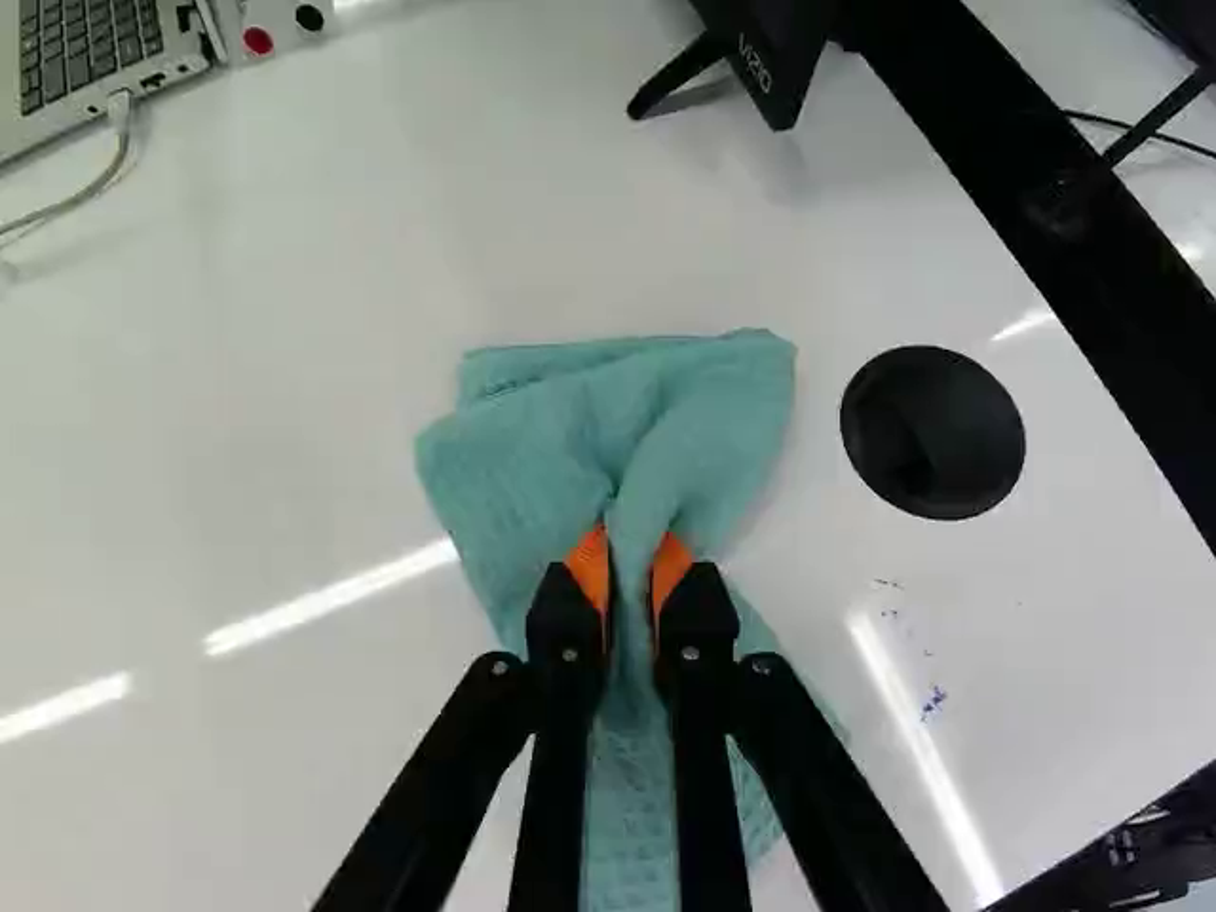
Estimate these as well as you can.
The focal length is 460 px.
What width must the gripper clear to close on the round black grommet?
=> around 3.5 inches
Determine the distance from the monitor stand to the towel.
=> around 7.9 inches
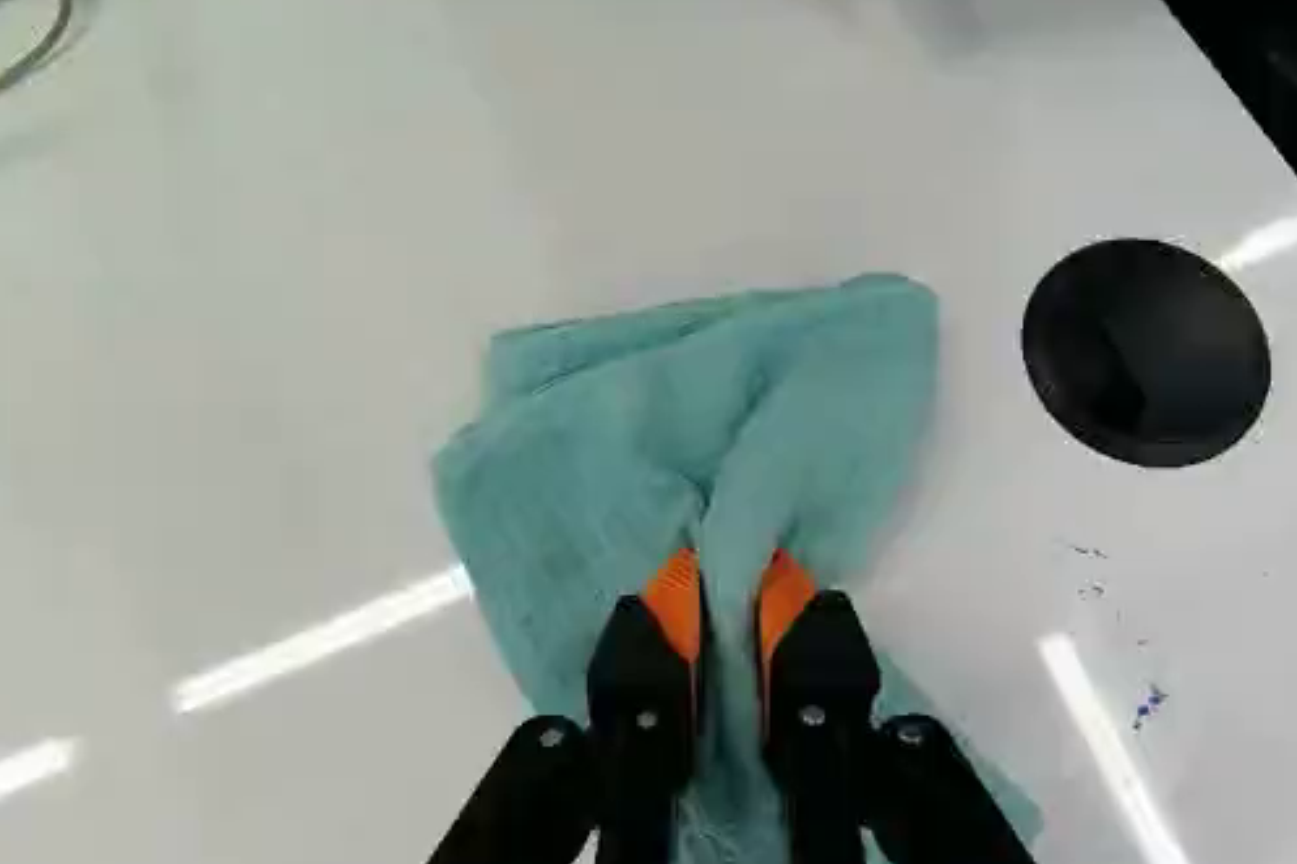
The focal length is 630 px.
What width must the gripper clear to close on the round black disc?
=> around 3.5 inches
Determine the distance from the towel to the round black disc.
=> around 5.0 inches
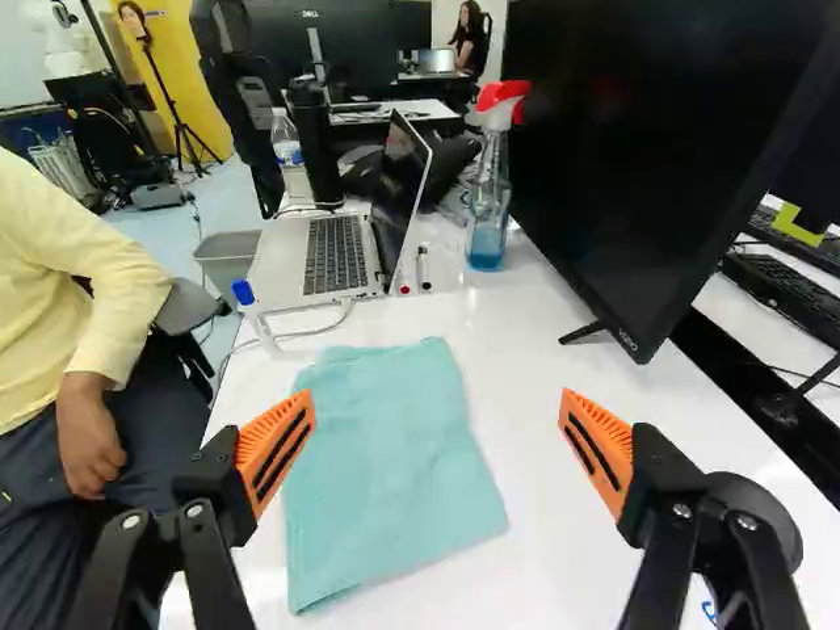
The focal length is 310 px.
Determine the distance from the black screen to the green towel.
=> around 15.0 inches
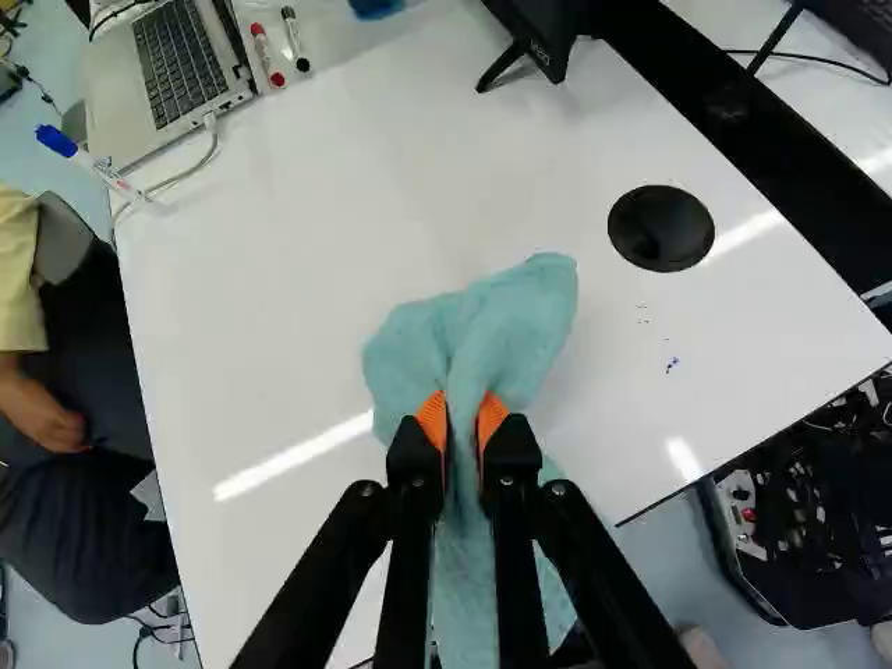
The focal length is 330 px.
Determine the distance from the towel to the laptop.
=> around 22.8 inches
